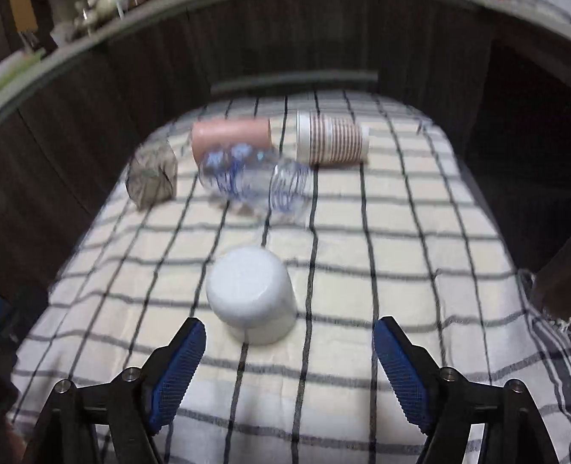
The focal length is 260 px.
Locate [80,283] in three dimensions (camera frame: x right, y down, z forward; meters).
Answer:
(-0.284, 0.064, 0.277)

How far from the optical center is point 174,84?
81.4cm

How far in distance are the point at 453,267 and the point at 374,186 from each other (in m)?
0.142

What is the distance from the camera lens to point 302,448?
0.151 metres

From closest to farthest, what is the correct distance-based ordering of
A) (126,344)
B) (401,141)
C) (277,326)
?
(277,326) → (126,344) → (401,141)

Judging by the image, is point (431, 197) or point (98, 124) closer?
point (431, 197)

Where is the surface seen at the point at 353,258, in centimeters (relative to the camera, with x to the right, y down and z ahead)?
(6.8, 2.7, 25.7)

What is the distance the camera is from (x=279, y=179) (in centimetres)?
26.4

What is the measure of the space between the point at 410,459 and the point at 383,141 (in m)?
0.410

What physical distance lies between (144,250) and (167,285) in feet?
0.236

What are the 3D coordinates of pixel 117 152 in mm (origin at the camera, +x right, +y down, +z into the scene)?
(-668, -329, 860)

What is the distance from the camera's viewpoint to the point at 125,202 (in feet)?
1.222

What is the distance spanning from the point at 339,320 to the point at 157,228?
0.256 m

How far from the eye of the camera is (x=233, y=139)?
1.101 ft

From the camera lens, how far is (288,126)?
435 mm

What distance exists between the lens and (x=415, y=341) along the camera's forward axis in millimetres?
193

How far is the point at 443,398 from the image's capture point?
0.187ft

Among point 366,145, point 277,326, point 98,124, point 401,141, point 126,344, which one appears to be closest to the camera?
point 277,326

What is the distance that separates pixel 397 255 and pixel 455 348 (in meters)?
0.111

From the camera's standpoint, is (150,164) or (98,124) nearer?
(150,164)

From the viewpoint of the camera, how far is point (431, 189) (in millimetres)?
305

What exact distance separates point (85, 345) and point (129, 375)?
0.248m

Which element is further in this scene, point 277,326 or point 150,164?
point 150,164
